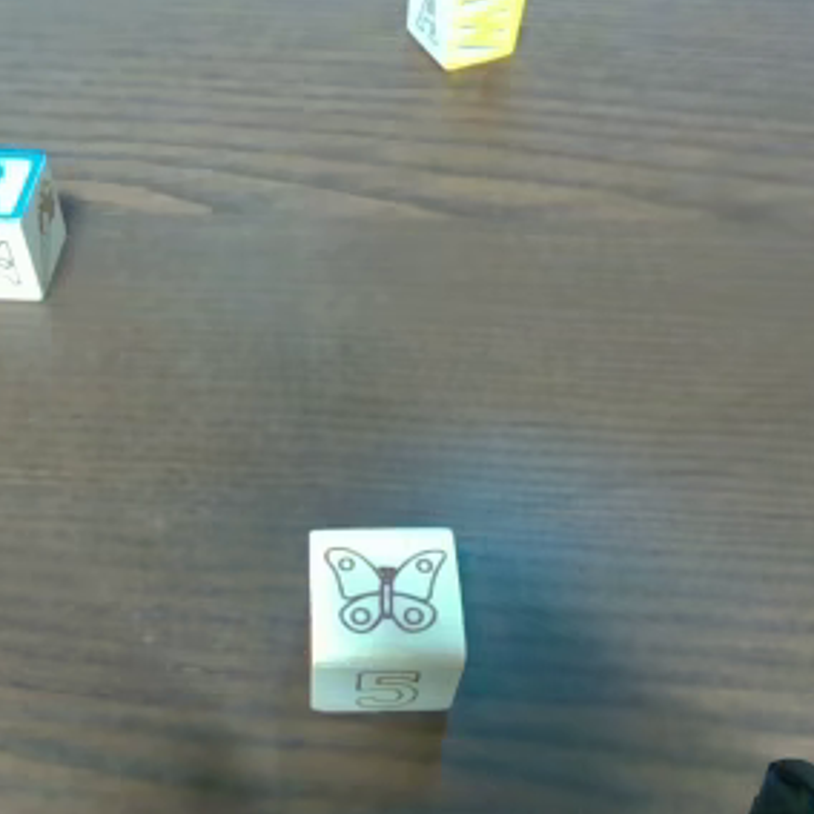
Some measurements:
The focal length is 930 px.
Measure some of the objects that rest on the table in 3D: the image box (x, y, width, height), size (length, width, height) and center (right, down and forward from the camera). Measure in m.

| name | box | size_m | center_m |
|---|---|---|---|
| white toy block | [310, 527, 157, 184] | [0.030, 0.029, 0.034] | [-0.005, 0.048, 0.194] |

